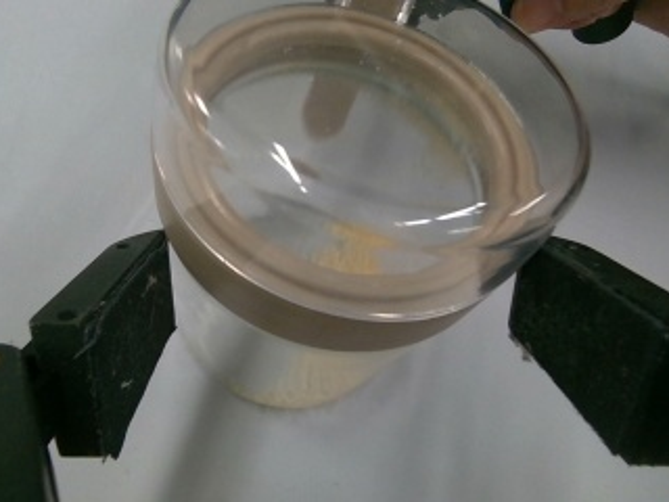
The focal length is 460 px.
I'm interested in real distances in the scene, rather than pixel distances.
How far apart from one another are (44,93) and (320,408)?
176 millimetres

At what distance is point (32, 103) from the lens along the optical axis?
183mm

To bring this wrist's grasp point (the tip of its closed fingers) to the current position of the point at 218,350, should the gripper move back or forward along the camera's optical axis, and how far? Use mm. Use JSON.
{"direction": "forward", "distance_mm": 42}

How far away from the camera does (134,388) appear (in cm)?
7.7

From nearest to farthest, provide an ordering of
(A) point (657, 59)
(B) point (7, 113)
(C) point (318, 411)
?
(C) point (318, 411)
(B) point (7, 113)
(A) point (657, 59)

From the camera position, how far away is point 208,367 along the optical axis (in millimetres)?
152

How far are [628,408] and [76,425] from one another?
8.5cm

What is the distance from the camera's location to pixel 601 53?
0.971 ft

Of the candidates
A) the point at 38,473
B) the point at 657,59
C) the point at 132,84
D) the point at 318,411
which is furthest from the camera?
the point at 657,59

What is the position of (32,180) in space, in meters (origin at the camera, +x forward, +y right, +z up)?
(0.167, -0.118, 0.027)

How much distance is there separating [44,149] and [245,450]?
142mm

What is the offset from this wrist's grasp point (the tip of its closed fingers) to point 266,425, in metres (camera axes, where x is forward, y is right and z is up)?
(0.037, -0.023, -0.056)

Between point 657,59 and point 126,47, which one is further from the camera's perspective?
point 657,59

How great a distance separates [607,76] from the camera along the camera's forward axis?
11.28 inches

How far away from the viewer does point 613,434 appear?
76mm

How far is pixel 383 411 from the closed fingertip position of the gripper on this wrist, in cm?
7.5

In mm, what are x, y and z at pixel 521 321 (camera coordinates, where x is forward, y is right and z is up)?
(98, 39, -15)

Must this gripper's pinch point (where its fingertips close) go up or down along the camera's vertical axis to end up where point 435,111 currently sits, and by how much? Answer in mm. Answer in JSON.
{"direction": "up", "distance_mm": 31}

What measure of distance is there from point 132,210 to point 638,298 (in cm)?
16.2

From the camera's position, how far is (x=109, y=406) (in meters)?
0.068

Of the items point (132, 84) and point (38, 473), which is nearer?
point (38, 473)

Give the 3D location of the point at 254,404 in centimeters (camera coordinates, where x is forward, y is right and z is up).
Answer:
(15.1, -2.7, -5.2)

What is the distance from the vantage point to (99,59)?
8.00 inches

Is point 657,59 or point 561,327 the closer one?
point 561,327

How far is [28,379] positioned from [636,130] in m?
0.310

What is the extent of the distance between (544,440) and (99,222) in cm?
18.4

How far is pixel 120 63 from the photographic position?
0.205 meters
